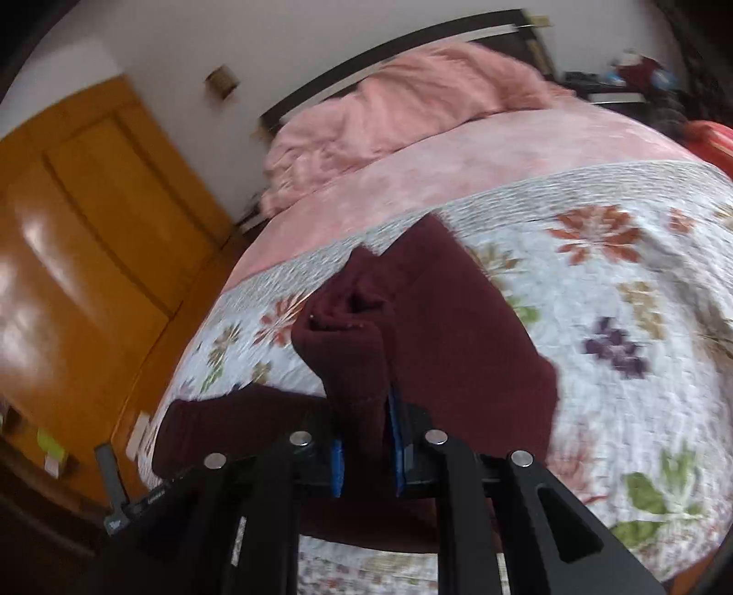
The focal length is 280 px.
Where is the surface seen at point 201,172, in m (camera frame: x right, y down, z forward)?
(-1.430, -1.199, 1.906)

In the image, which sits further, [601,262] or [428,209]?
[428,209]

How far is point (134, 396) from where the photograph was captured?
1211 mm

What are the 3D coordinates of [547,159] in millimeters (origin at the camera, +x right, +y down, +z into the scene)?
(438, -366, 501)

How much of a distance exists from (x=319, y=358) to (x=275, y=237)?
103.2cm

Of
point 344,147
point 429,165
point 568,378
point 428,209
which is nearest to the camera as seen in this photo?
point 568,378

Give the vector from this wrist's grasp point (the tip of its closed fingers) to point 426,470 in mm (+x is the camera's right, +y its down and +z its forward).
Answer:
(15, 7, -63)

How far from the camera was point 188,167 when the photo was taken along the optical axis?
1833mm

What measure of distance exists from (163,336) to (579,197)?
211.4 centimetres

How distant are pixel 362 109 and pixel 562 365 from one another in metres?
1.24

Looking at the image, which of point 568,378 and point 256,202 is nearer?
point 568,378

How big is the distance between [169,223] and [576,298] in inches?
91.96

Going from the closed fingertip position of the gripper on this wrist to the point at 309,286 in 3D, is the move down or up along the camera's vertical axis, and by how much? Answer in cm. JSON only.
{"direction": "up", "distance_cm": 9.0}

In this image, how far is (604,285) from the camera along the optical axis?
0.26m

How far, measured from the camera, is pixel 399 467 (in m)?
0.07

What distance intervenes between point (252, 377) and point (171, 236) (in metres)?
1.84

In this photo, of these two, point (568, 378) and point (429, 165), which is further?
point (429, 165)

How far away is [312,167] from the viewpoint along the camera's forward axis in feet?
3.75

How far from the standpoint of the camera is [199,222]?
1935 millimetres

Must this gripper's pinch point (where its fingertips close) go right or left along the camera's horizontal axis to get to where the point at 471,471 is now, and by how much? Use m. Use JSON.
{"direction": "right", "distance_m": 0.025}

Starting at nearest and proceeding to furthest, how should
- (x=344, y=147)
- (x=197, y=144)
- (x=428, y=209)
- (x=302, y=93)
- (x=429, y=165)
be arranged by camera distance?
(x=428, y=209), (x=429, y=165), (x=344, y=147), (x=302, y=93), (x=197, y=144)

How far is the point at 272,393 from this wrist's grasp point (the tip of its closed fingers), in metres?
0.34

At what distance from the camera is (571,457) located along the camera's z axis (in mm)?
180

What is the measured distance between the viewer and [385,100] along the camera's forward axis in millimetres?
994

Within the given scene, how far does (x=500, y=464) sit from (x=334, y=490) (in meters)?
0.05

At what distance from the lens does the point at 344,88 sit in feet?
4.26

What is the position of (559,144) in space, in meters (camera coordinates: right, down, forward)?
(0.524, -0.453, 0.527)
